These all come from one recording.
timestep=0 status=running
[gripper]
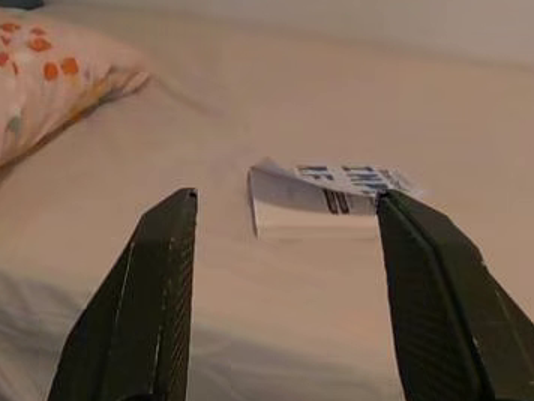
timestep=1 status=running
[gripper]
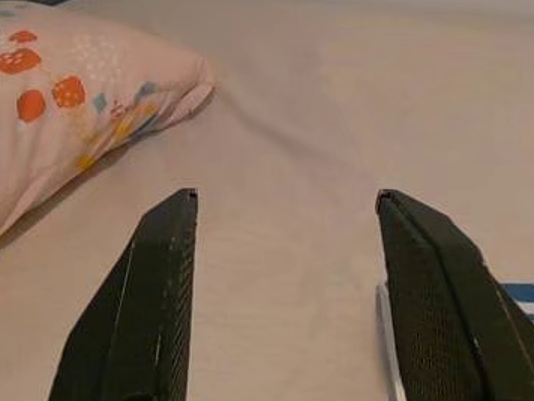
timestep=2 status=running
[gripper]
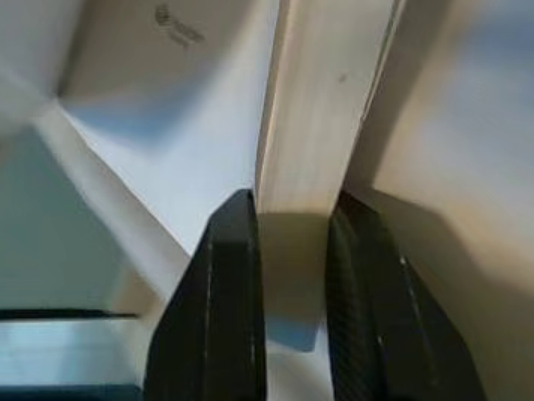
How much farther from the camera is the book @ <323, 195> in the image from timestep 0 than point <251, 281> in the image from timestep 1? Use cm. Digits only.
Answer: 30.5
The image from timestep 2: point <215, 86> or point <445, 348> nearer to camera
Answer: point <445, 348>
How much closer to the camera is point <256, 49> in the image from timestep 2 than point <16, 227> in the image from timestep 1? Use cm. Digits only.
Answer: 40.6
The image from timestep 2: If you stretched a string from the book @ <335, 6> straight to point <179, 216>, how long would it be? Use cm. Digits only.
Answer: 6.8
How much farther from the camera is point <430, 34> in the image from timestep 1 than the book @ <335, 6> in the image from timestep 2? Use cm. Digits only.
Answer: 70.8
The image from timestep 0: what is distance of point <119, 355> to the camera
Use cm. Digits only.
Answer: 7.3
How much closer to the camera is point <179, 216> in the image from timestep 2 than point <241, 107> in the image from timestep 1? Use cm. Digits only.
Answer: 53.6
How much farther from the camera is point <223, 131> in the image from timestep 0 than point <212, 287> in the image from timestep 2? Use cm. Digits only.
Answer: 82.6
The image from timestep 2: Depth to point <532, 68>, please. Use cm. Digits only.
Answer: 8.2
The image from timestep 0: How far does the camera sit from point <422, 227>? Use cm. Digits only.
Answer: 9.4
